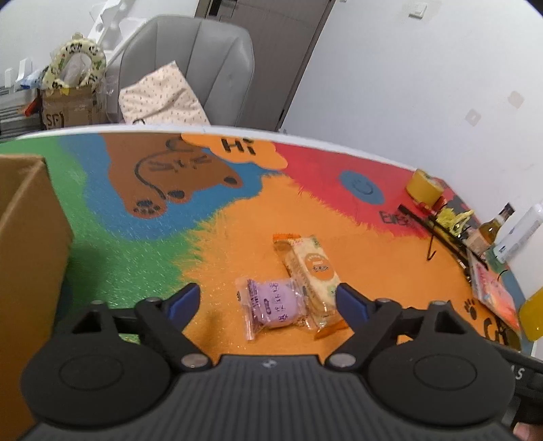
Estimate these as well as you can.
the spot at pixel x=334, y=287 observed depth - 8.6 inches.
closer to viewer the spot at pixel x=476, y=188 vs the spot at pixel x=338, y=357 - The spot at pixel x=338, y=357.
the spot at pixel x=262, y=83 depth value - 66.2 inches.
